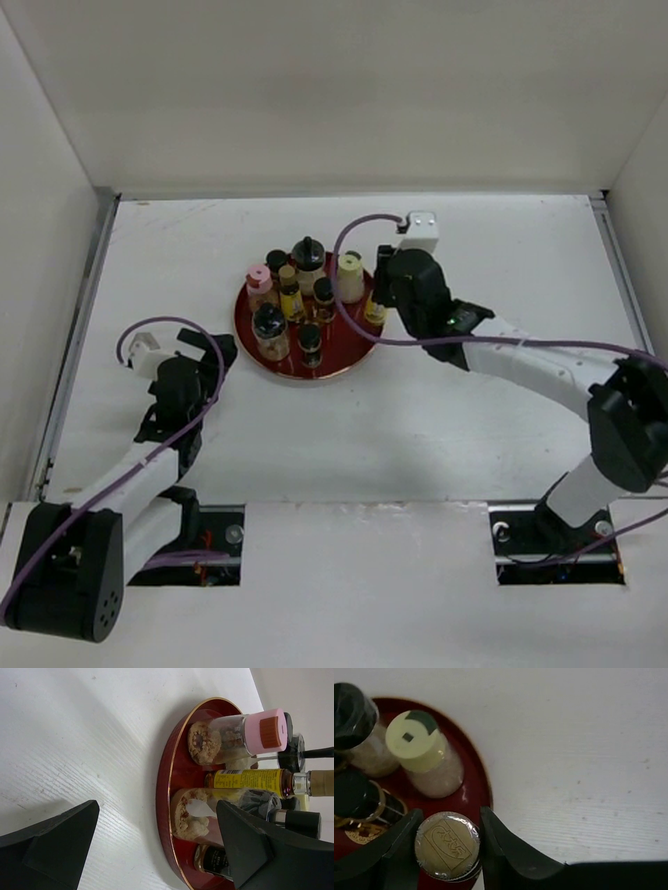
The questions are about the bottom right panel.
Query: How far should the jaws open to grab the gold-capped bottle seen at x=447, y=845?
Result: About 2.7 centimeters
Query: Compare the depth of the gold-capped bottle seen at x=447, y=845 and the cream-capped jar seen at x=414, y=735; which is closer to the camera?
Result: The gold-capped bottle
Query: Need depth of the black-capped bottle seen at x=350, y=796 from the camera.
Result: About 23.4 centimeters
